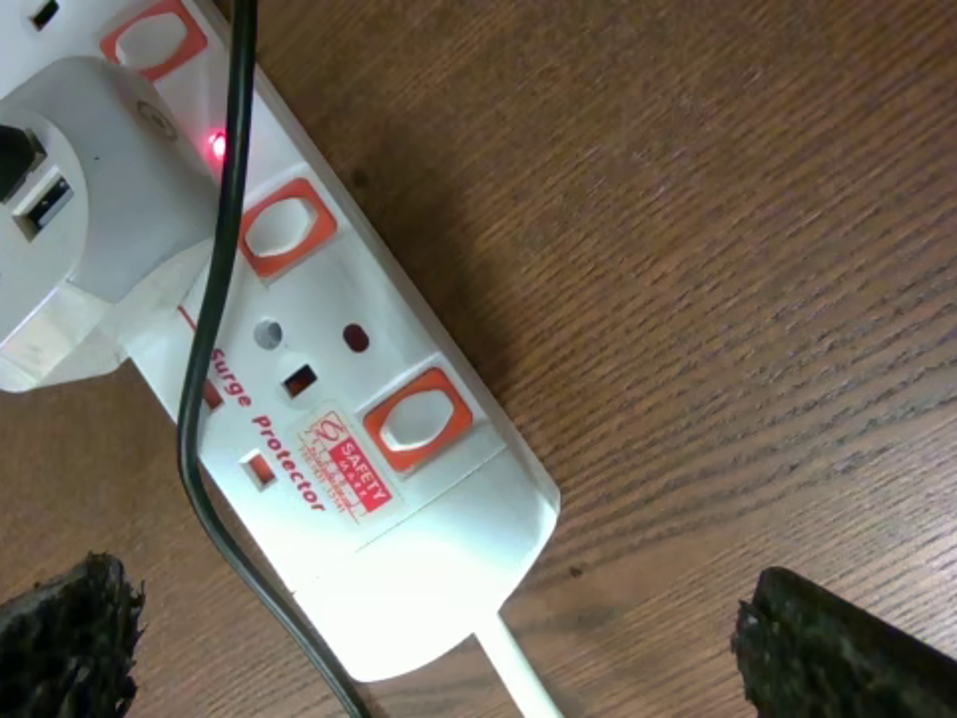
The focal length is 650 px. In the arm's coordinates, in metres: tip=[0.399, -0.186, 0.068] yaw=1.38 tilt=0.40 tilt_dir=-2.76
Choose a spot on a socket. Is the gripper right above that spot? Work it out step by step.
Socket: pixel (331, 379)
Going straight down, the gripper lands at: (502, 483)
Error right in the picture ≈ -0.041 m
Error up in the picture ≈ 0.024 m
Picture right, in the arm's axes = (cos(yaw), sin(yaw)) = (cos(1.38), sin(1.38)) = (0.190, 0.982)
Picture up, in the arm's axes = (-sin(yaw), cos(yaw)) = (-0.982, 0.190)
Move = error right × picture right + error up × picture up = -0.041 × (0.190, 0.982) + 0.024 × (-0.982, 0.190) = (-0.031, -0.036) m
Goal = tip + move = (0.399, -0.186) + (-0.031, -0.036) = (0.368, -0.222) m
Distance to move = √((-0.031)² + (-0.036)²) = 0.048 m
Lined up (within 0.02 m)? 0.048 ≥ 0.02, so no
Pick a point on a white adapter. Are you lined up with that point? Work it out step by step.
White adapter: pixel (32, 220)
Going straight down, the gripper lands at: (502, 483)
Error right in the picture ≈ -0.091 m
Error up in the picture ≈ 0.059 m
Picture right, in the arm's axes = (cos(yaw), sin(yaw)) = (cos(1.38), sin(1.38)) = (0.190, 0.982)
Picture up, in the arm's axes = (-sin(yaw), cos(yaw)) = (-0.982, 0.190)
Move = error right × picture right + error up × picture up = -0.091 × (0.190, 0.982) + 0.059 × (-0.982, 0.190) = (-0.075, -0.078) m
Goal = tip + move = (0.399, -0.186) + (-0.075, -0.078) = (0.324, -0.264) m
Distance to move = √((-0.075)² + (-0.078)²) = 0.108 m
Lined up (within 0.02 m)? 0.108 ≥ 0.02, so no
